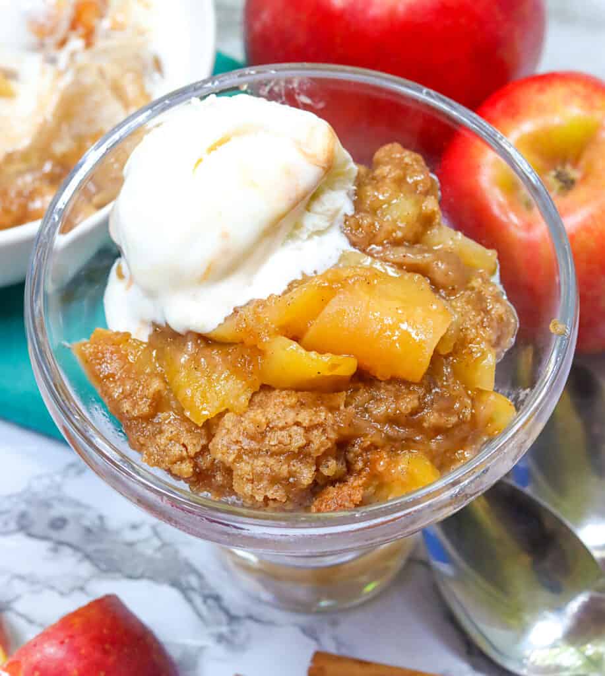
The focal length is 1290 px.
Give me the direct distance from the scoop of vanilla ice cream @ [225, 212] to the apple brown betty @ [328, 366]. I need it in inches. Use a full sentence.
A string stretched from the scoop of vanilla ice cream @ [225, 212] to the apple brown betty @ [328, 366] would measure 1.5 in.

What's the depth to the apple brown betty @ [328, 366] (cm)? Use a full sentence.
Looking through the camera, the apple brown betty @ [328, 366] is about 24.1 cm away.

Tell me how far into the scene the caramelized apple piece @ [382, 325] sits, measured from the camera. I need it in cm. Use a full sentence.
The distance from the camera to the caramelized apple piece @ [382, 325] is 24.3 cm.

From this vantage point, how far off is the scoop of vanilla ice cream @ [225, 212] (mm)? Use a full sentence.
The distance between the lens and the scoop of vanilla ice cream @ [225, 212] is 252 mm.

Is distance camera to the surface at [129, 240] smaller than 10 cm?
no

